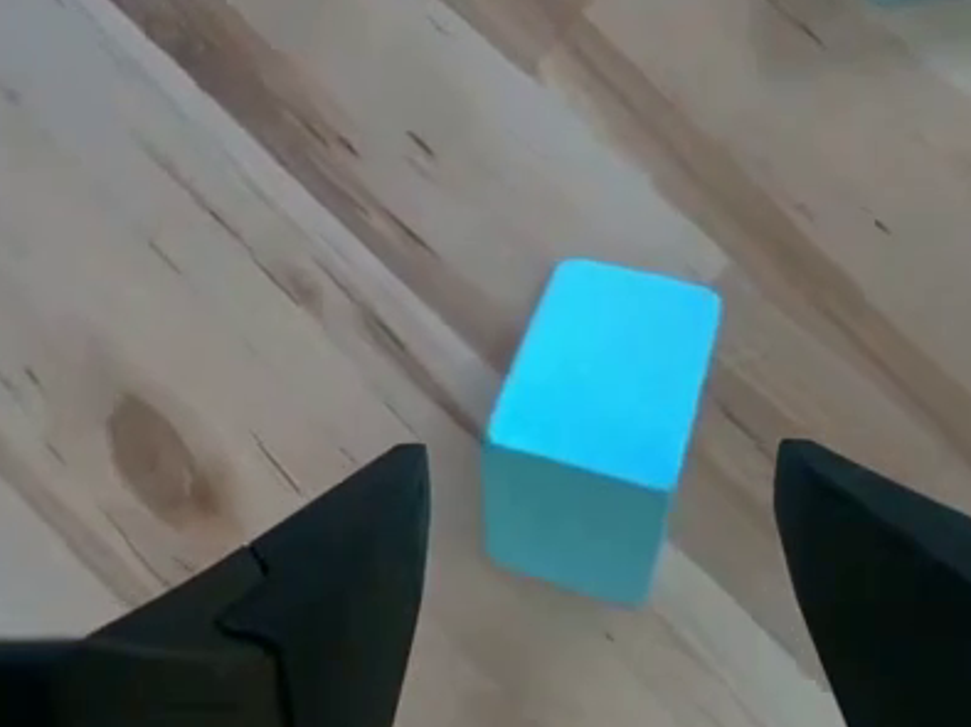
Q1. What's the distance from my viewpoint to the teal block at pixel (600,420) in centimetres? Roughly is fine.
A1. 12

